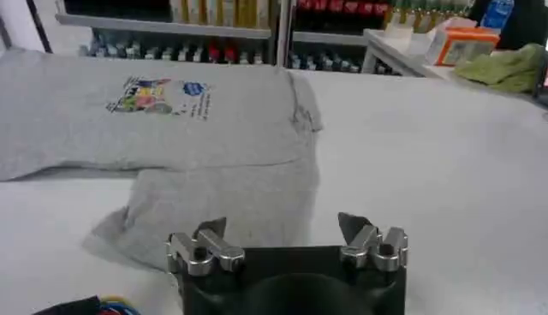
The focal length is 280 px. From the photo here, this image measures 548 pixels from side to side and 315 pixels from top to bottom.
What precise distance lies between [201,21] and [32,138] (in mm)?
1079

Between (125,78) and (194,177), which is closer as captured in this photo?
(194,177)

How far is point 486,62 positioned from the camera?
68.2 cm

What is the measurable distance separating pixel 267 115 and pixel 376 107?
0.682 ft

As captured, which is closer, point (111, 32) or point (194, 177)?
point (194, 177)

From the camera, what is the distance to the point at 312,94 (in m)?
0.529

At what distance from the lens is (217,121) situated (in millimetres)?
413

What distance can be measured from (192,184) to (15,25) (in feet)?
7.371

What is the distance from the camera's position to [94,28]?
1431 mm

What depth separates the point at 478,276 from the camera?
238 mm

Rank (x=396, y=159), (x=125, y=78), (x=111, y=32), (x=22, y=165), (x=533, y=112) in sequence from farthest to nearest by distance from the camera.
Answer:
1. (x=111, y=32)
2. (x=533, y=112)
3. (x=125, y=78)
4. (x=396, y=159)
5. (x=22, y=165)

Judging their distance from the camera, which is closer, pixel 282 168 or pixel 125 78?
pixel 282 168

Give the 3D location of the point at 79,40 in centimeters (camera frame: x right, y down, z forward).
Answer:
(-93.6, -57.5, 132.3)

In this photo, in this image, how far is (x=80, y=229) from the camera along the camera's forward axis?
24.0cm

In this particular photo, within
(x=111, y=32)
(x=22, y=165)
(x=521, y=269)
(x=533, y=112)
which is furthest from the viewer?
(x=111, y=32)

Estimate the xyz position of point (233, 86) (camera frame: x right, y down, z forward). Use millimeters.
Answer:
(-81, -139, 521)

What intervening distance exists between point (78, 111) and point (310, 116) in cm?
33.9

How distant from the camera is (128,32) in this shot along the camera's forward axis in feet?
4.598

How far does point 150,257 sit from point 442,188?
1.042ft

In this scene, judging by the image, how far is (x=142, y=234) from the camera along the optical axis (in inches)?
9.53

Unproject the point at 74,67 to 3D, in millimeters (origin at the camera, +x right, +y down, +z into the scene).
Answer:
(-385, -180, 530)

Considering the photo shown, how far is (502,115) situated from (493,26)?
1.691ft

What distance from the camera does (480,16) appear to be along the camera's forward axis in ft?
3.553
